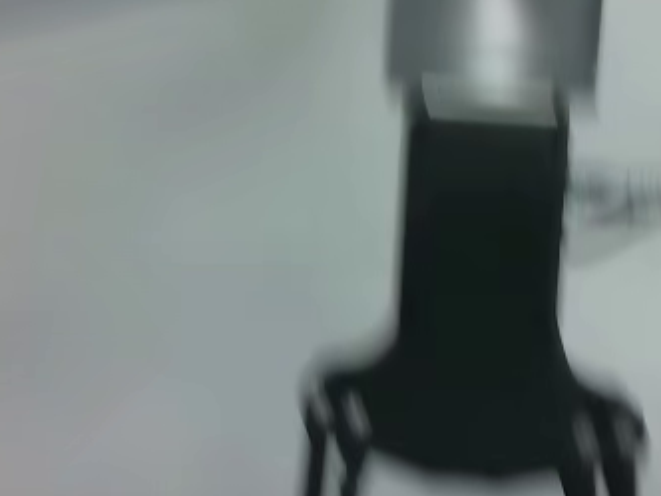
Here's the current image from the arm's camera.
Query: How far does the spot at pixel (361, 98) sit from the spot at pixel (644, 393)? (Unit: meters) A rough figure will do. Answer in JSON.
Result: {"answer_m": 0.19}
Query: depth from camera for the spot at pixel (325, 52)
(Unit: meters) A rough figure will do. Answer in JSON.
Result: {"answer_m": 0.57}
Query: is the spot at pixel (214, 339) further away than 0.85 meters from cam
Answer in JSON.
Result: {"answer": false}
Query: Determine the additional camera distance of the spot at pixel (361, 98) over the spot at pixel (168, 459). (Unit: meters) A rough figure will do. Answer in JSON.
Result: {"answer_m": 0.09}
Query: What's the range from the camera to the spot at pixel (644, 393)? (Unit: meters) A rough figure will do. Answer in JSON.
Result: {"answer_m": 0.45}
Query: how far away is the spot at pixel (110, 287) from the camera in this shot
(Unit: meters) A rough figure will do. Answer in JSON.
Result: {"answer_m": 0.51}
